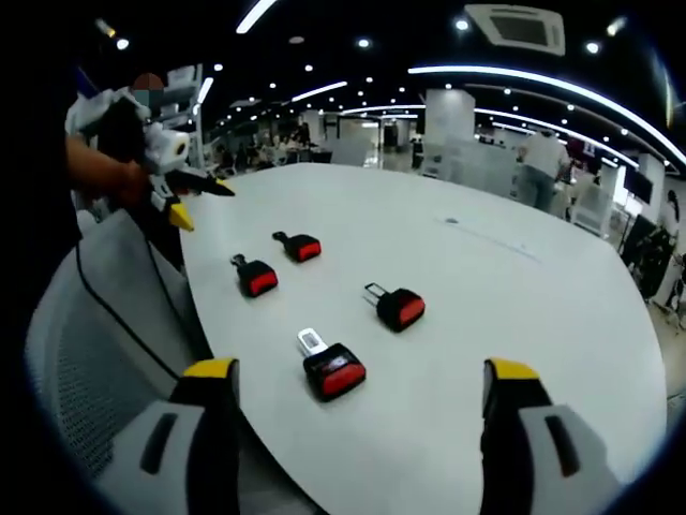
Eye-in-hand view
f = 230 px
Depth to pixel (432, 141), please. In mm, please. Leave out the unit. 4325
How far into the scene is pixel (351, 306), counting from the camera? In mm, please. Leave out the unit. 308
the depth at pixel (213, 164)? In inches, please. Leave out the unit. 167.2
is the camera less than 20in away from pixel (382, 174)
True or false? False
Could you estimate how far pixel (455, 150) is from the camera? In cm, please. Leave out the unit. 115.8
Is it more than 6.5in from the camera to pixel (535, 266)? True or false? True
